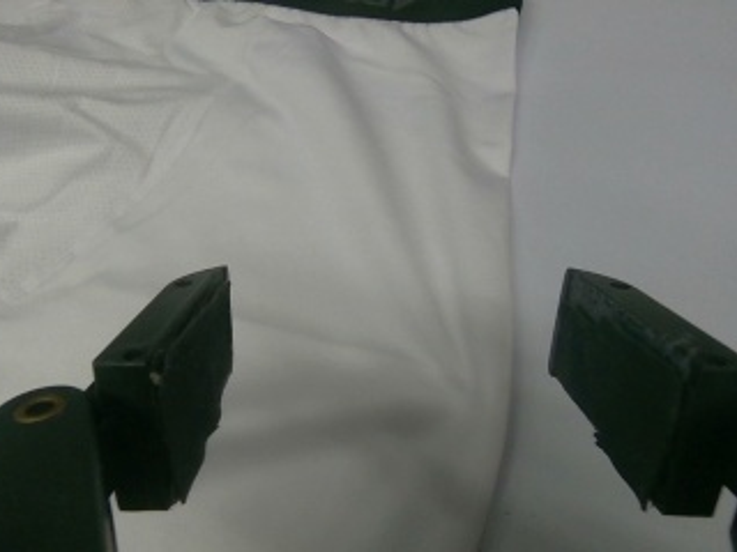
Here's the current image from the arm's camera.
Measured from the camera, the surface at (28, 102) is 22.0 cm away.
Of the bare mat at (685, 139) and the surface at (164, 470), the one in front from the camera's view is the surface at (164, 470).
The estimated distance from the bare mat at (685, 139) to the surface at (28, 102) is 27.8 cm.
